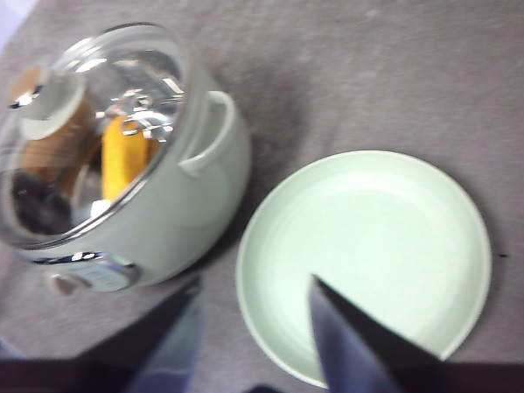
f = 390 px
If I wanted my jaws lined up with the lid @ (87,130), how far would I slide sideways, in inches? 7.3 inches left.
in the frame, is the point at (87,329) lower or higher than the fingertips Lower.
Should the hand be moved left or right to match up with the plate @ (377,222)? Right.
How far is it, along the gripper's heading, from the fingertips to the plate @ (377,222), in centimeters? 20.2 centimeters.
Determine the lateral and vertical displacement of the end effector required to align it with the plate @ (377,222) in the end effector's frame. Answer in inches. 4.2 inches right, then 2.5 inches down.
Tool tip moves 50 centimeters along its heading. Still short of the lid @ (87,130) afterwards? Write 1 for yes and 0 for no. 0
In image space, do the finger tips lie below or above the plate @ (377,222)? Below.
